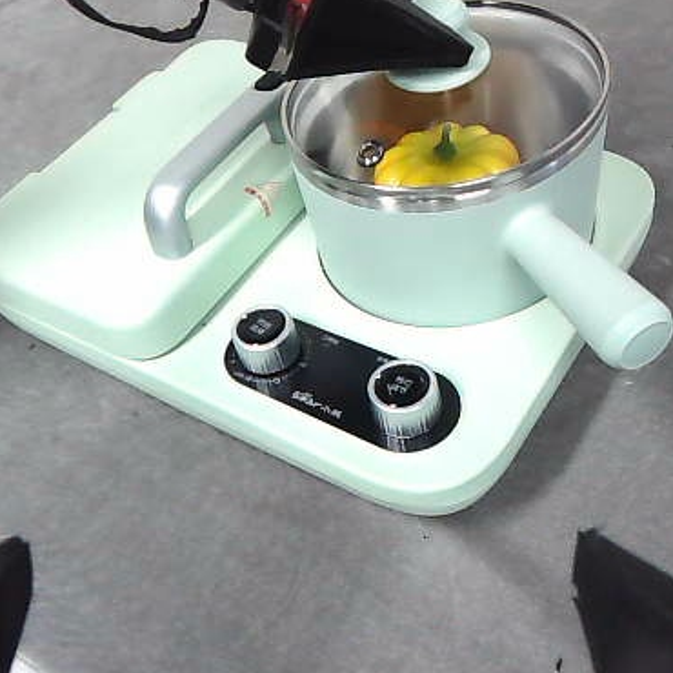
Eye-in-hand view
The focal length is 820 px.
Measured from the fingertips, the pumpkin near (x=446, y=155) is 33.8 centimetres away.
